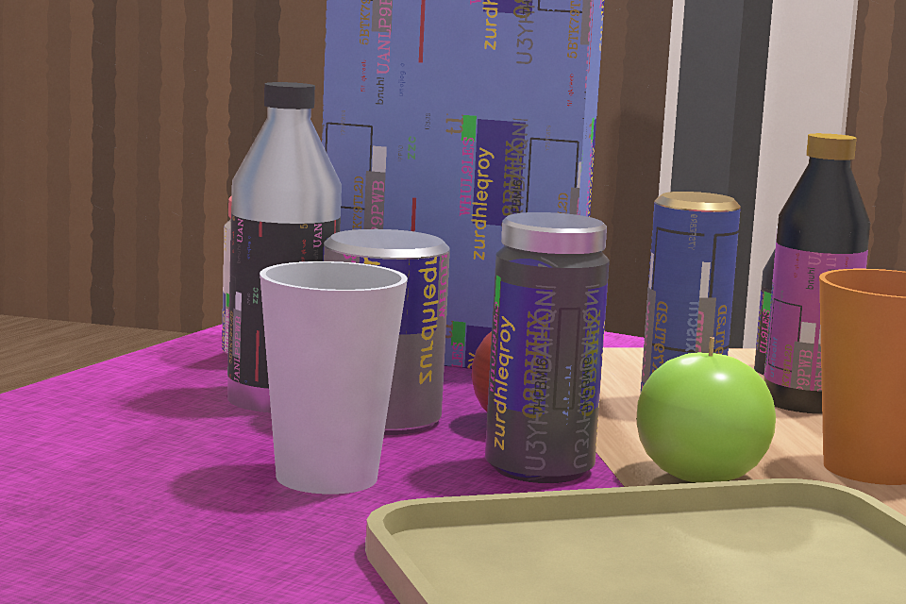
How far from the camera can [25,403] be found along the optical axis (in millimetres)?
1030

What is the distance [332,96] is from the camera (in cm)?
114.7

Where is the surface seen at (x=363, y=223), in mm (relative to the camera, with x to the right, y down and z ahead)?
(-60, -53, 1159)

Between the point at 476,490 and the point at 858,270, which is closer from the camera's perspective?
the point at 476,490

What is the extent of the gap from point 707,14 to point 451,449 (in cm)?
154.5

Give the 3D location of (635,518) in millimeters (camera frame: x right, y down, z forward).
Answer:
(92, 109, 868)

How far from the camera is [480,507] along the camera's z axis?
0.847 m

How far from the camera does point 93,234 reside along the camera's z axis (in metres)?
4.589

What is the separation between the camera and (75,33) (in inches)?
176.73

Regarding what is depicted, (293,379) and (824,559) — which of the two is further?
(293,379)

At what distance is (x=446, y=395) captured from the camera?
1.094 metres

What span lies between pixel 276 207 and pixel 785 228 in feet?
1.059

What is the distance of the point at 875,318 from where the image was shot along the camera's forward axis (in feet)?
3.044

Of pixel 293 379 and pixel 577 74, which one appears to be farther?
pixel 577 74

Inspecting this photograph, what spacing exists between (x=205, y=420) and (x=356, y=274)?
0.497 feet

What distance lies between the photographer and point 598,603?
755 mm

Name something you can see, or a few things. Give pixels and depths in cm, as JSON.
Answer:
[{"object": "can", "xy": [690, 276], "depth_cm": 105.4}, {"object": "bottle", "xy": [275, 226], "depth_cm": 101.2}]

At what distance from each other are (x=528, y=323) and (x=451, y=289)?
25.2cm
